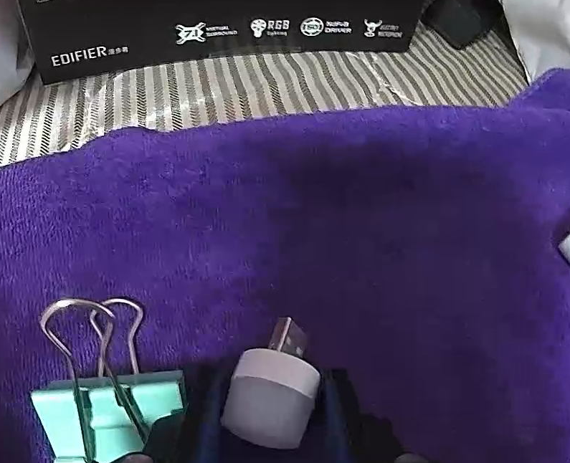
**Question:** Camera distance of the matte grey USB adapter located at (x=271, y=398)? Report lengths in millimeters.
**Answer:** 104 mm

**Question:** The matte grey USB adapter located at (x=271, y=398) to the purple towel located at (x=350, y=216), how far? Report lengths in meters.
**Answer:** 0.077 m

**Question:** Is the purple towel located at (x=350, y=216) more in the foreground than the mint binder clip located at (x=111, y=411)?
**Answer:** no

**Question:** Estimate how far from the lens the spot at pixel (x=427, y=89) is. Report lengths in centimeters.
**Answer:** 22.8 cm

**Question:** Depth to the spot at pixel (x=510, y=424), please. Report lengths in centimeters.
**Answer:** 12.4 cm

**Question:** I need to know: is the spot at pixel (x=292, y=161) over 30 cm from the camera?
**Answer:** no

